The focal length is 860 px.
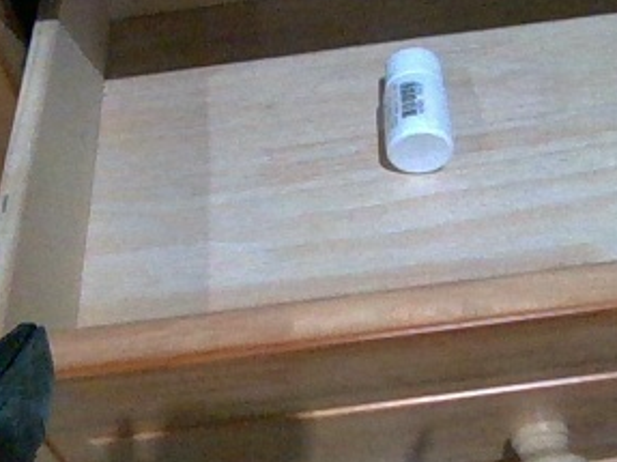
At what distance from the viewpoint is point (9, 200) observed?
0.306 m

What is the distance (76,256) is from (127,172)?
0.192 feet

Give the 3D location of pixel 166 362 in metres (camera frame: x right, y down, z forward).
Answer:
(-0.037, 0.034, 0.229)

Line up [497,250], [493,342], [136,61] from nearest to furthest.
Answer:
[493,342], [497,250], [136,61]

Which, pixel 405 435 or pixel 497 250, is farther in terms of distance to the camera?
pixel 497 250

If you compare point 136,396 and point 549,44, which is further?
point 549,44

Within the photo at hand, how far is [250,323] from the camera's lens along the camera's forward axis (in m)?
0.231

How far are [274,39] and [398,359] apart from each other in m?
0.264

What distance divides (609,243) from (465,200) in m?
0.063

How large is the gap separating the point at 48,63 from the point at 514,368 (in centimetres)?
22.6

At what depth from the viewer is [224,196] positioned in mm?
394

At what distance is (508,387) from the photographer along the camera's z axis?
0.255 m

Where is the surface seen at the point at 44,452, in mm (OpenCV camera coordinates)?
(-79, 66, 259)

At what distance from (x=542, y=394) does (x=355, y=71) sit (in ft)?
0.735

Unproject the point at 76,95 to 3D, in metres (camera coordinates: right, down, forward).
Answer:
(-0.106, -0.062, 0.390)

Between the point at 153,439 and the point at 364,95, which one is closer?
the point at 153,439

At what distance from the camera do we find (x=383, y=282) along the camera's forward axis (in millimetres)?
358

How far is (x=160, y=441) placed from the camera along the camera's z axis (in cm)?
26.2

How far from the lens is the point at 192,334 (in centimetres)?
23.1

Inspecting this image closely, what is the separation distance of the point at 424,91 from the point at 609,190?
92mm

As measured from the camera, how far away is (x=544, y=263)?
1.167 feet

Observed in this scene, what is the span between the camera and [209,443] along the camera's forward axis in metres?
0.266

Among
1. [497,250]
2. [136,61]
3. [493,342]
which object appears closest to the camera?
[493,342]
